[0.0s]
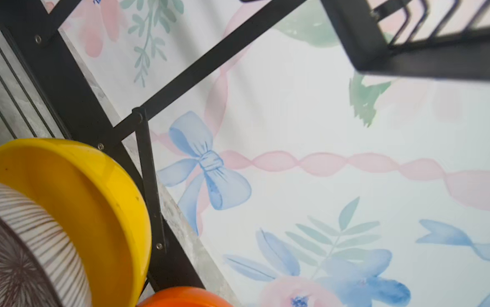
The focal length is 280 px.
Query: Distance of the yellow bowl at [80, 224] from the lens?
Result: 11.7 centimetres.
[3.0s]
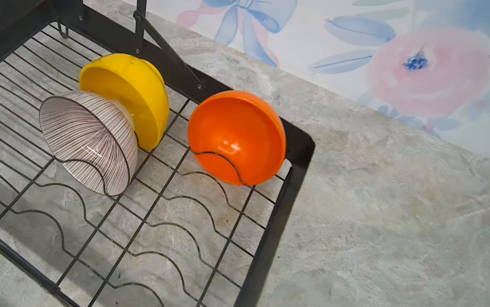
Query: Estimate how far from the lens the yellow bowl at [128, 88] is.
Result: 26.2 centimetres.
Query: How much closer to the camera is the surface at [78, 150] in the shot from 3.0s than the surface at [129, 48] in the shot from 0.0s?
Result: 5.3 centimetres.
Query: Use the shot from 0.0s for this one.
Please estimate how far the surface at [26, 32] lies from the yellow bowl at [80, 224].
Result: 17.8 centimetres.
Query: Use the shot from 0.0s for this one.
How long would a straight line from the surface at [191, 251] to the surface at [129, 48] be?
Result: 26.8 centimetres.
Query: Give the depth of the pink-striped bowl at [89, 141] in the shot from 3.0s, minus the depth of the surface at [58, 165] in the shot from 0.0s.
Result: 17.8 centimetres.
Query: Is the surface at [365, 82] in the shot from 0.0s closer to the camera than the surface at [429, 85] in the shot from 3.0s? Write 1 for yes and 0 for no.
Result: 1
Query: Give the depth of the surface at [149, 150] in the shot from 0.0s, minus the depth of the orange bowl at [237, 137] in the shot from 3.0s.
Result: -13.9 centimetres.
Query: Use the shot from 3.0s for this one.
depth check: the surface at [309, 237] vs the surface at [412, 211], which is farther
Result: The surface at [412, 211].
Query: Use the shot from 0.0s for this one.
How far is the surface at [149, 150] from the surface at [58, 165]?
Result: 9.3 centimetres.
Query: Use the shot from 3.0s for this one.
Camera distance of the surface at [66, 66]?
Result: 36.7 centimetres.
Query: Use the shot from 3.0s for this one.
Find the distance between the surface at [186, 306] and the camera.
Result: 28.0 centimetres.
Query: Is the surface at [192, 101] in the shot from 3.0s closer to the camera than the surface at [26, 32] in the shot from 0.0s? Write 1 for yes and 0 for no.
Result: 0
